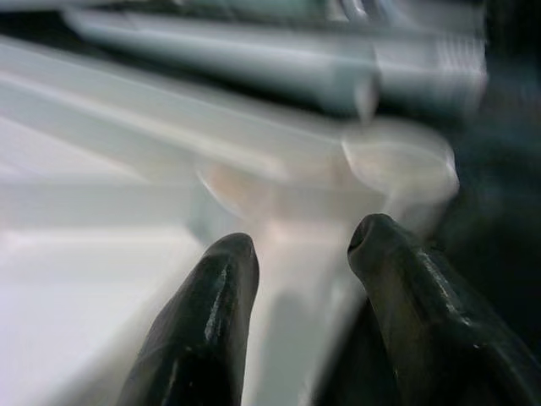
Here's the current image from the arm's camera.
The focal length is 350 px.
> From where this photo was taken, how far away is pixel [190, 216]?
7.0 inches
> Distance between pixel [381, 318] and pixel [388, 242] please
0.7 inches
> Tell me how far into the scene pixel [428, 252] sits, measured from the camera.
2.9 inches
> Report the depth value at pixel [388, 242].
3.2 inches
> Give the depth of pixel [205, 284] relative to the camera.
2.7 inches
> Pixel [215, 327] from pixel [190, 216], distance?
4.8 inches
